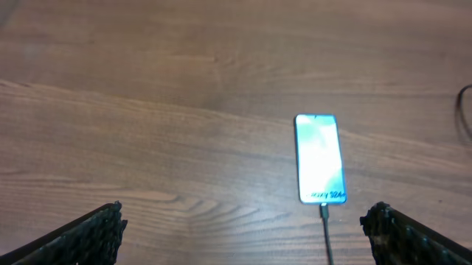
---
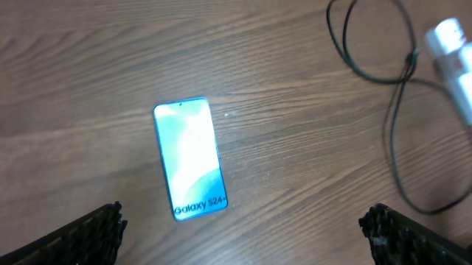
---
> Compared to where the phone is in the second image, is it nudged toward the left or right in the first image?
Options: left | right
right
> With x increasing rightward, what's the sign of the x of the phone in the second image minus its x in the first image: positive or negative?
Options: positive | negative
negative
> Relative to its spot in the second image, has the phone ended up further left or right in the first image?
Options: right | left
right
